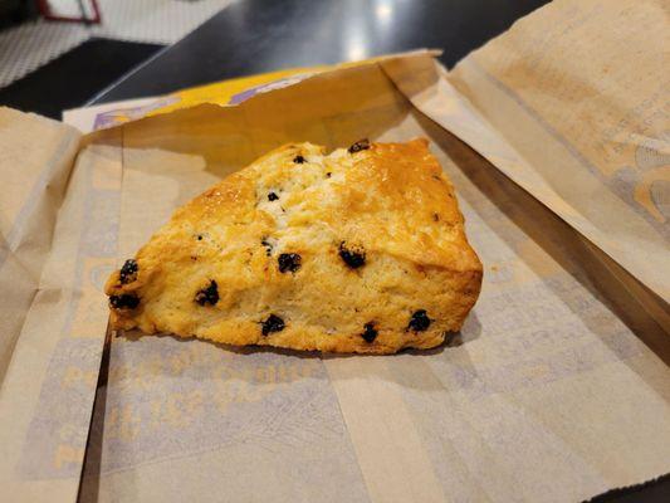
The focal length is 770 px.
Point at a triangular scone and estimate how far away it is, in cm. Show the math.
Pixel: (309, 255)
Endpoints: (108, 281), (465, 238)
Size in pixels = sqrt((465 - 108)^2 + (281 - 238)^2) = 360 px
Real size: about 11.5 cm
Depth = focal length * real size / size in pixels = 770 * 11.5 / 360 = 24.6 cm
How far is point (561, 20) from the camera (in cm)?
30.0
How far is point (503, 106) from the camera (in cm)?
31.5
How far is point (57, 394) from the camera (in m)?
0.225
